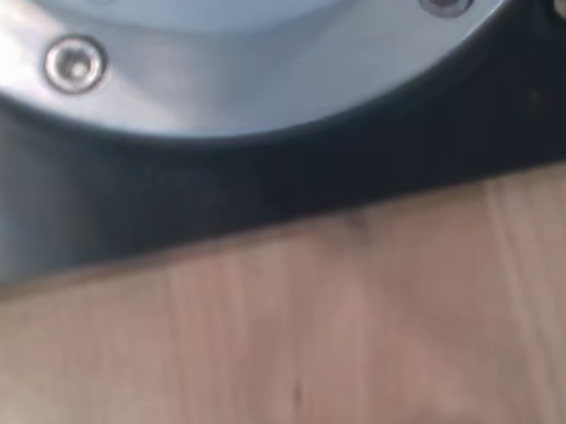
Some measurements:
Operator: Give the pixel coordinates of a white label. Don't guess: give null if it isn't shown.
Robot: null
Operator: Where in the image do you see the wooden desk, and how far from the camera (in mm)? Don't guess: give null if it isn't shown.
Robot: (415, 332), 184 mm
